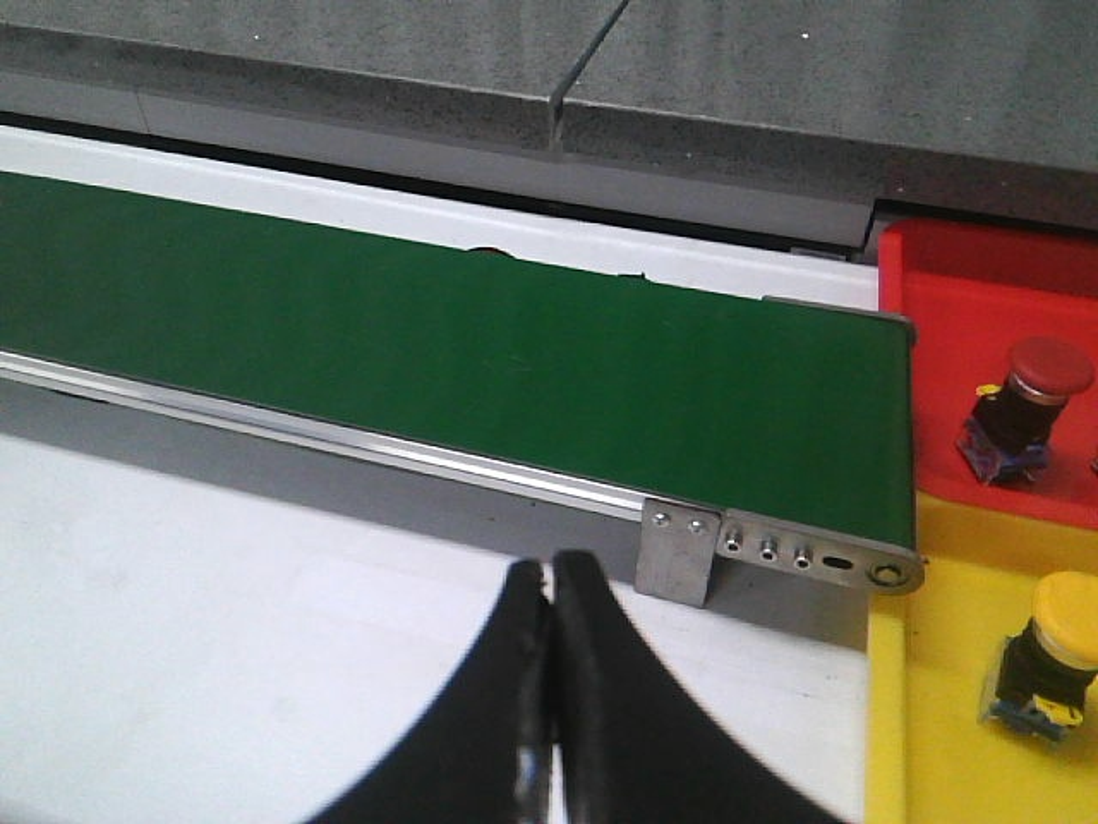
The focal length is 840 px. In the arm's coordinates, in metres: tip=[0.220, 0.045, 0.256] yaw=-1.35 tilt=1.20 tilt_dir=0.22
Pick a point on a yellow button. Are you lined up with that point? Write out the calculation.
Yellow button: at (1066, 596)
Going straight down, the gripper lands: below the picture
Gap right in the picture ≈ 0.183 m
Gap up in the picture ≈ 0.118 m
Picture right, in the arm's axes = (cos(yaw), sin(yaw)) = (cos(-1.35), sin(-1.35)) = (0.219, -0.976)
Picture up, in the arm's axes = (-sin(yaw), cos(yaw)) = (0.976, 0.219)
Move = gap right * picture right + gap up * picture up = 0.183 * (0.219, -0.976) + 0.118 * (0.976, 0.219) = (0.155, -0.153) m
Target = tip + move = (0.220, 0.045) + (0.155, -0.153) = (0.375, -0.108) m
Distance to move = sqrt(0.155^2 + (-0.153)^2) = 0.218 m
Lined up (within 0.02 m)? 0.218 >= 0.02, so no
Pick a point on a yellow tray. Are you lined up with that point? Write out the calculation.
Yellow tray: at (939, 768)
Going straight down, the gripper lands: below the picture
Gap right in the picture ≈ 0.147 m
Gap up in the picture ≈ 0.089 m
Picture right, in the arm's axes = (cos(yaw), sin(yaw)) = (cos(-1.35), sin(-1.35)) = (0.219, -0.976)
Picture up, in the arm's axes = (-sin(yaw), cos(yaw)) = (0.976, 0.219)
Move = gap right * picture right + gap up * picture up = 0.147 * (0.219, -0.976) + 0.089 * (0.976, 0.219) = (0.119, -0.124) m
Target = tip + move = (0.220, 0.045) + (0.119, -0.124) = (0.339, -0.079) m
Distance to move = sqrt(0.119^2 + (-0.124)^2) = 0.172 m
Lined up (within 0.02 m)? 0.172 >= 0.02, so no
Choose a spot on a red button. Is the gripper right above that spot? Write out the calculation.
Red button: at (1050, 364)
Going straight down, the gripper lands: below the picture
Gap right in the picture ≈ 0.232 m
Gap up in the picture ≈ 0.242 m
Picture right, in the arm's axes = (cos(yaw), sin(yaw)) = (cos(-1.35), sin(-1.35)) = (0.219, -0.976)
Picture up, in the arm's axes = (-sin(yaw), cos(yaw)) = (0.976, 0.219)
Move = gap right * picture right + gap up * picture up = 0.232 * (0.219, -0.976) + 0.242 * (0.976, 0.219) = (0.287, -0.173) m
Target = tip + move = (0.220, 0.045) + (0.287, -0.173) = (0.507, -0.128) m
Distance to move = sqrt(0.287^2 + (-0.173)^2) = 0.335 m
Lined up (within 0.02 m)? 0.335 >= 0.02, so no
